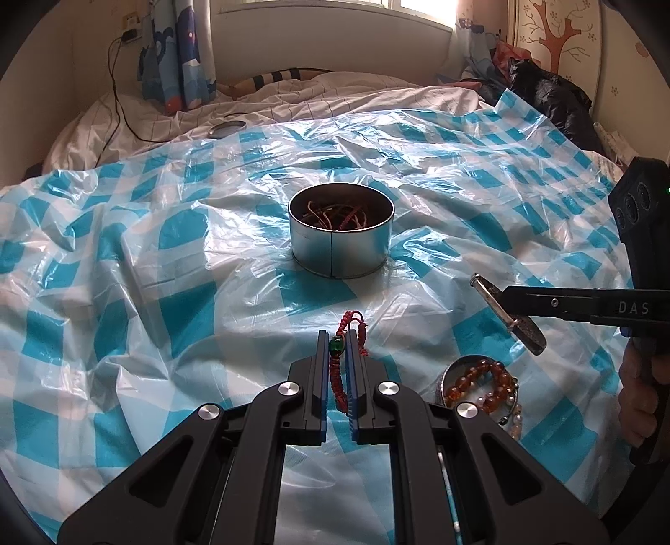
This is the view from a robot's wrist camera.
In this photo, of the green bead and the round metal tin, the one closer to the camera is the green bead.
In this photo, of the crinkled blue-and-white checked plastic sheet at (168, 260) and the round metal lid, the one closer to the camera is the crinkled blue-and-white checked plastic sheet.
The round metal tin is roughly 88 millimetres across.
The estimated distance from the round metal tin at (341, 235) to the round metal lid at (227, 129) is 549 millimetres.
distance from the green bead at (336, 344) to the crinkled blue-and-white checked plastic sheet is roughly 184 millimetres
